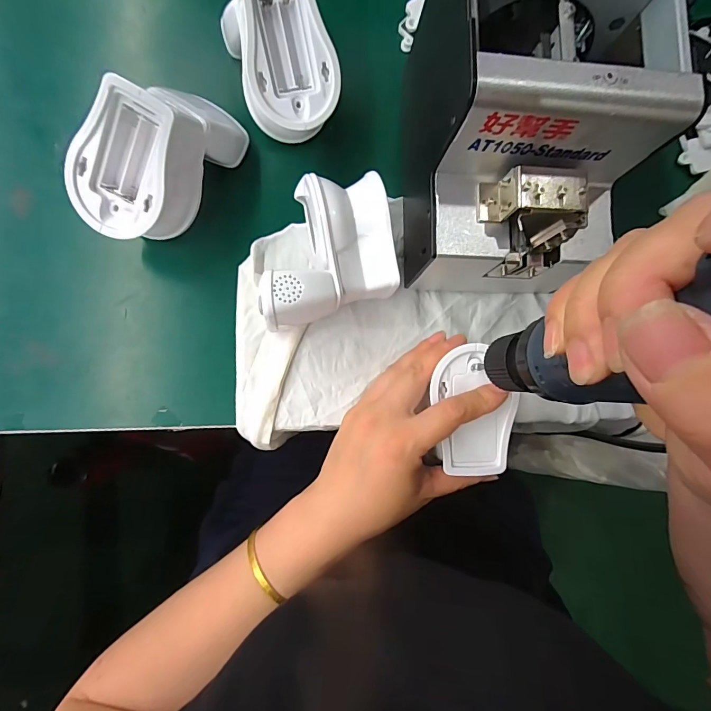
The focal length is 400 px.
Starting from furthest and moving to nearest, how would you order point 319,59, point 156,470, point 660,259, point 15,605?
1. point 156,470
2. point 15,605
3. point 319,59
4. point 660,259

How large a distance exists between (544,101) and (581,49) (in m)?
0.111

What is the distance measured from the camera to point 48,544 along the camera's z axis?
2.001 ft

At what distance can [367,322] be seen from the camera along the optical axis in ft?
1.064

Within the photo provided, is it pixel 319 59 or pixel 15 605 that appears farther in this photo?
pixel 15 605

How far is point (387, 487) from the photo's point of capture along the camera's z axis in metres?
0.255

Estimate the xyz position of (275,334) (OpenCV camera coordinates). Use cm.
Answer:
(-6.2, -1.6, 30.9)

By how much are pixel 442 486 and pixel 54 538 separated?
25.74 inches

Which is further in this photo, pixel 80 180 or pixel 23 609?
pixel 23 609

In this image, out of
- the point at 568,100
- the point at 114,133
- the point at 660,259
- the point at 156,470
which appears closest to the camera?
the point at 660,259

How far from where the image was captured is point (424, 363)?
0.904 feet

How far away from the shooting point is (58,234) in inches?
15.97

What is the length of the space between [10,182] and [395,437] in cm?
39.9

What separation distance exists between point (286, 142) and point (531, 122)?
0.639ft

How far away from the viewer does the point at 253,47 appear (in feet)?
0.855

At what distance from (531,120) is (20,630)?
0.863 meters

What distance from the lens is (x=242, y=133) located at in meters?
0.308

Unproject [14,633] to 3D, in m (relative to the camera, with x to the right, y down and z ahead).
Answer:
(-0.489, 0.399, 0.573)

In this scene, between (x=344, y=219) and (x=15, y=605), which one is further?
(x=15, y=605)

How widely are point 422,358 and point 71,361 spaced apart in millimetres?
375

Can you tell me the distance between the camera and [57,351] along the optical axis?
1.336ft

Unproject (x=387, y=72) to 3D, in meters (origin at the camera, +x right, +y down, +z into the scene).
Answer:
(0.028, -0.244, 0.346)

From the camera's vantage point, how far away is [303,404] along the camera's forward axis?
1.018 feet
